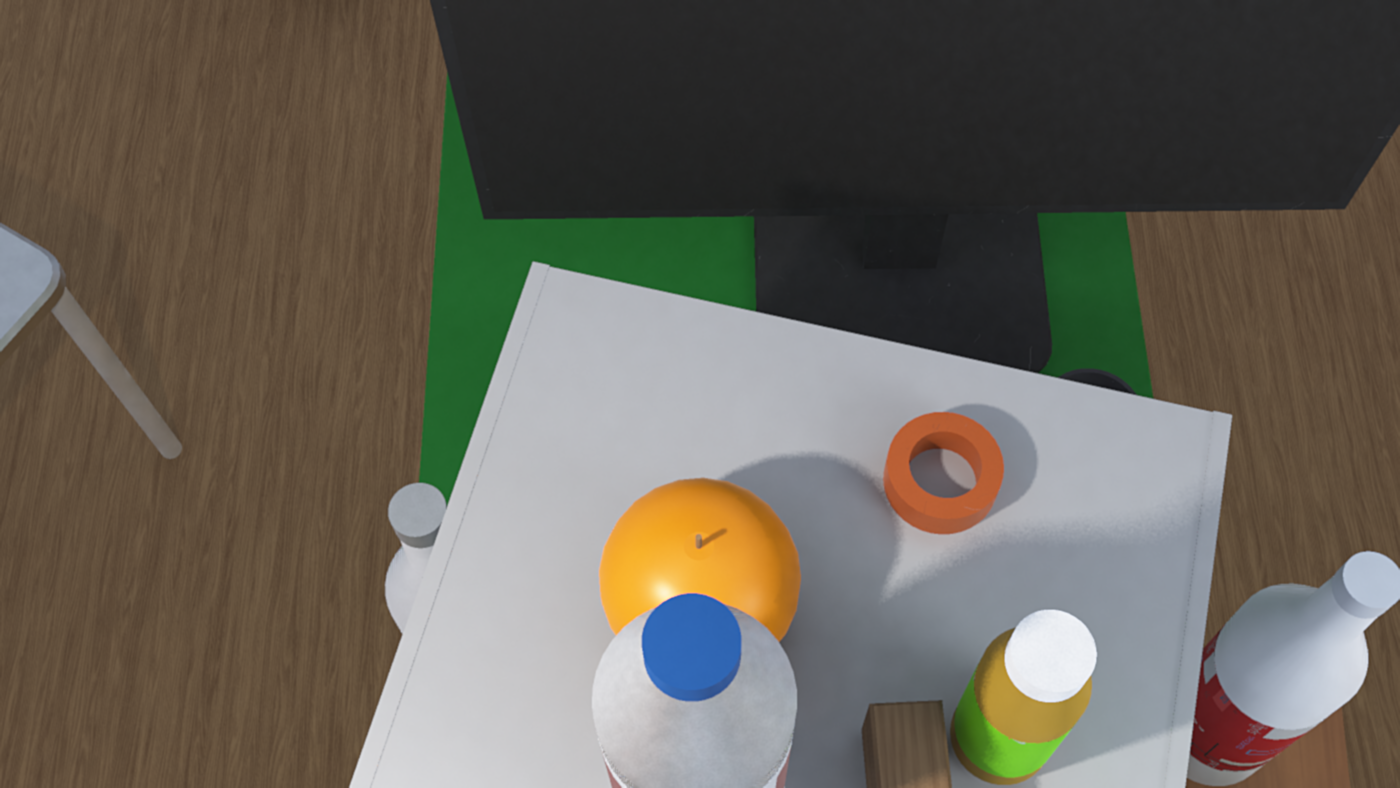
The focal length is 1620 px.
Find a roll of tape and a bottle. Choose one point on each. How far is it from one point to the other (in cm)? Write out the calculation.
Roll of tape: at (959, 442), depth ~ 72.4 cm
Bottle: at (1024, 697), depth ~ 58.1 cm
Offset across the image ~ 8.7 cm
Depth offset = 72.4 - 58.1 = 14.3 cm
Distance = sqrt(offset across the image**2 + depth offset**2) = sqrt(8.7**2 + 14.3**2) = 16.7 cm
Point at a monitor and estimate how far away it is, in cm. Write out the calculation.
Position in the image: (917, 133)
Edge pixels: (475, 187), (1359, 187)
Span in pixels = 1359 - 475 = 884 px
Actual span ~ 60.9 cm
Distance from the camera = focal length * actual span / span in pixels = 1620 * 60.9 / 884 = 111.6 cm
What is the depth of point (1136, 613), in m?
0.701
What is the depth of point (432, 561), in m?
0.714
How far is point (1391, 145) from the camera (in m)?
2.357
